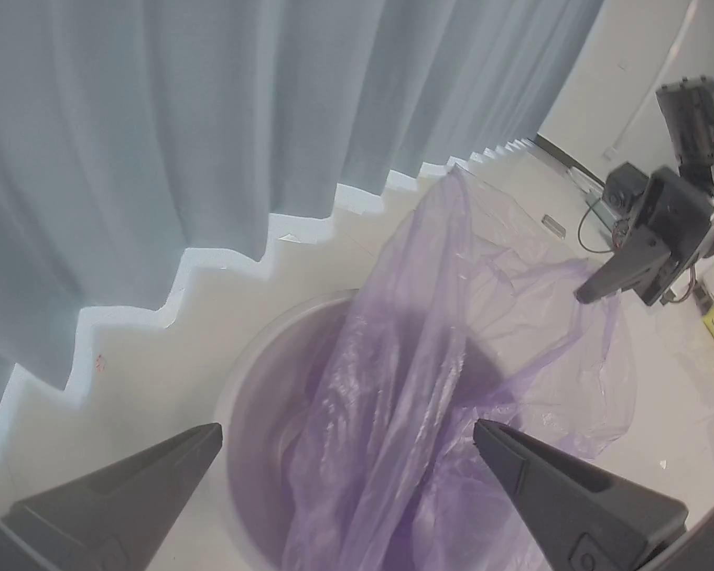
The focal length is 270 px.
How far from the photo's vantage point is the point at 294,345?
0.195m

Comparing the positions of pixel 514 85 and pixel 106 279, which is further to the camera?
pixel 514 85

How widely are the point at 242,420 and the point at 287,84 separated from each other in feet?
1.482

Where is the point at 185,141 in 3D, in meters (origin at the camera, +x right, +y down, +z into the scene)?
(-0.237, -0.206, 0.315)

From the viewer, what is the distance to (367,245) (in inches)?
24.62

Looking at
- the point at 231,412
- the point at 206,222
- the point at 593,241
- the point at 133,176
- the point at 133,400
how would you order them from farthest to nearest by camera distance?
the point at 593,241
the point at 206,222
the point at 133,400
the point at 133,176
the point at 231,412

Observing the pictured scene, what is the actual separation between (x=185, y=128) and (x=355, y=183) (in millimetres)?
448

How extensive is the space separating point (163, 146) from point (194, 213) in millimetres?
126

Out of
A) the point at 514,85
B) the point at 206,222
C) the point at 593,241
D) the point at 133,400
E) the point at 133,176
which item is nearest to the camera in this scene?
the point at 133,176

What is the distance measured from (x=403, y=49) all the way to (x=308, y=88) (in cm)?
23.4

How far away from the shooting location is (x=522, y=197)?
1.066 meters

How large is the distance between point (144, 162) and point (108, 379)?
0.327 metres

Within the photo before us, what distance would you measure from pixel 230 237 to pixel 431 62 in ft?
1.743

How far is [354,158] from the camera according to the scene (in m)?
0.626

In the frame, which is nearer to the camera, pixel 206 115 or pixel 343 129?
pixel 206 115

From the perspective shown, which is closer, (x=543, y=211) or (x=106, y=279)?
(x=106, y=279)

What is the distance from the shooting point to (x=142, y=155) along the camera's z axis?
26.8cm

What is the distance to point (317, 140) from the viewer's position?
44.6 centimetres

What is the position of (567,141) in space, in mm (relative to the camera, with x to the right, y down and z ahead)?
(1730, -1187, 1754)

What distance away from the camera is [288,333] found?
0.613 ft

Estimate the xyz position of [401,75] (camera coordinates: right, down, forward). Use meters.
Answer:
(0.094, -0.430, 0.474)

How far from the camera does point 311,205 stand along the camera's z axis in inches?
21.84

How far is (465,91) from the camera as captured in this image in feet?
2.287
